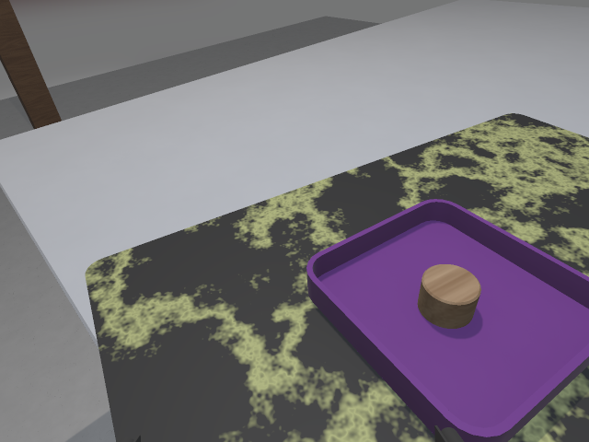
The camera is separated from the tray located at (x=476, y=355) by 9.7 in.
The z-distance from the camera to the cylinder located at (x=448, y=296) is 10.0 in.
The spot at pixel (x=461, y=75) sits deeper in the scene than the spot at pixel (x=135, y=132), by 4.1 in.
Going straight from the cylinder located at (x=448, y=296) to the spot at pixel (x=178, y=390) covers 7.1 in.
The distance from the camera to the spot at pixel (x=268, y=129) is 21.4 in.
